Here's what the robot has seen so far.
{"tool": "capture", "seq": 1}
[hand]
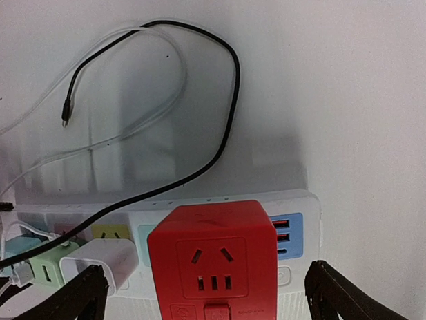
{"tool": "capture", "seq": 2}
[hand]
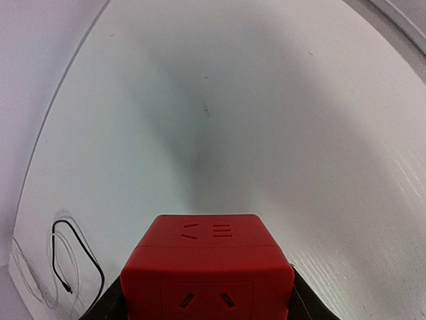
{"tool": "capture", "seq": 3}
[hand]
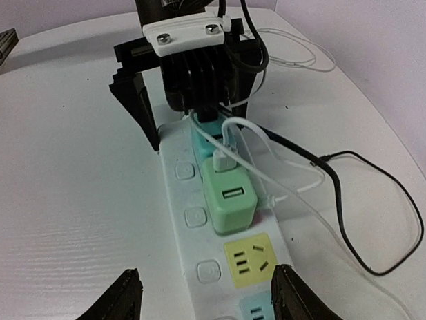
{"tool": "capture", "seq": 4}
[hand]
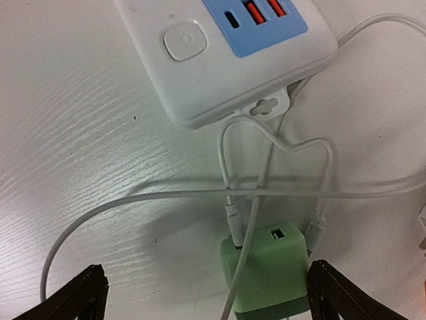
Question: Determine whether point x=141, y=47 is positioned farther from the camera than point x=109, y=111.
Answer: No.

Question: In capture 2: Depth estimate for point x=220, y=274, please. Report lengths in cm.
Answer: About 6.7 centimeters.

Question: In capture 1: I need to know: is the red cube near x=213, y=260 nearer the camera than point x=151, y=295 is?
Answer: Yes.

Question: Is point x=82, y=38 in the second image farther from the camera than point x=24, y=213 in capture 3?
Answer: Yes.

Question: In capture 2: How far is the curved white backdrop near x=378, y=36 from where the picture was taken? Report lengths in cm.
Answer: About 11.8 centimeters.

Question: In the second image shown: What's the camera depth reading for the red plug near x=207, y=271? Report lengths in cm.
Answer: About 6.7 centimeters.

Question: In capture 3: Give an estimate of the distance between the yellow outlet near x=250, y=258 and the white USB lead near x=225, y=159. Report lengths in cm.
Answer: About 7.2 centimeters.

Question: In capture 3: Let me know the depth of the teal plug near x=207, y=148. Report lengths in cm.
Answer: About 15.6 centimeters.

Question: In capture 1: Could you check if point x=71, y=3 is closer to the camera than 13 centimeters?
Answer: No.

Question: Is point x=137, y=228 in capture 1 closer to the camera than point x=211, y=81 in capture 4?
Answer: No.

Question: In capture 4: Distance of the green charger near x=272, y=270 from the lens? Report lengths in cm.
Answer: About 9.7 centimeters.

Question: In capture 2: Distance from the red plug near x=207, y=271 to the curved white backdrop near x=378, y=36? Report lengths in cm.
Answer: About 17.0 centimeters.

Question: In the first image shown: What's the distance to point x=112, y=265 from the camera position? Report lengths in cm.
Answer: About 12.8 centimeters.

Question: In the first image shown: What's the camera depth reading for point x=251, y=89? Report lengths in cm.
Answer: About 18.5 centimeters.

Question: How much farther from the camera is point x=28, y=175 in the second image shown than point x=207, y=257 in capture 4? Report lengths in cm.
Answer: 23.9 centimeters.

